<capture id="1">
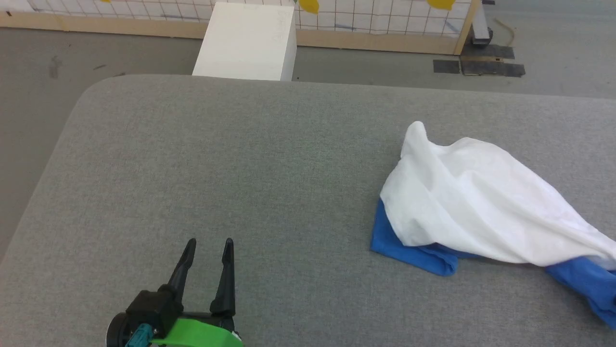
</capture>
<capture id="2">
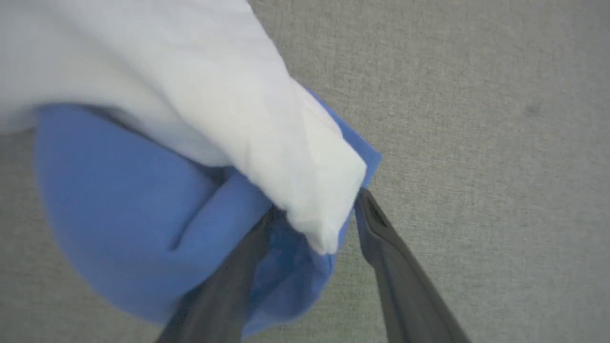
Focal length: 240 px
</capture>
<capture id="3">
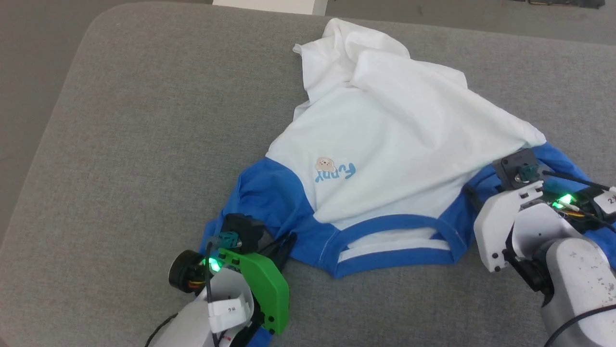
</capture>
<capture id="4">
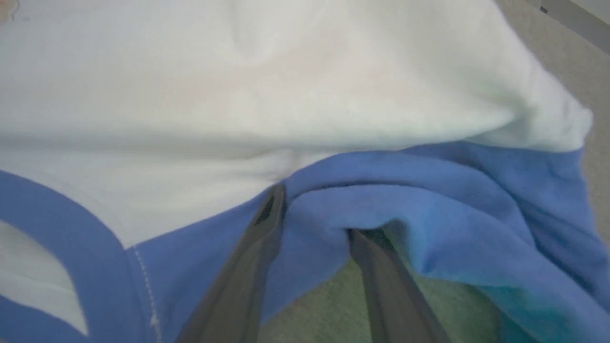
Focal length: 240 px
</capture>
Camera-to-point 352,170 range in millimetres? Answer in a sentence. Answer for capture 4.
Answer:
The depth is 96 mm.
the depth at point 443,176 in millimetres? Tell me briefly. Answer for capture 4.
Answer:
About 94 mm.
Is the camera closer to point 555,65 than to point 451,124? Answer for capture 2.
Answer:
Nope.
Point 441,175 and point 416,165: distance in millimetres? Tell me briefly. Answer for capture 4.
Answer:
About 11 mm apart.
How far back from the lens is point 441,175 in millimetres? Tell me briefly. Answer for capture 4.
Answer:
Approximately 94 mm.
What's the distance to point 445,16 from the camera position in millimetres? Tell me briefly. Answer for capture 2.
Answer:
Roughly 145 mm.
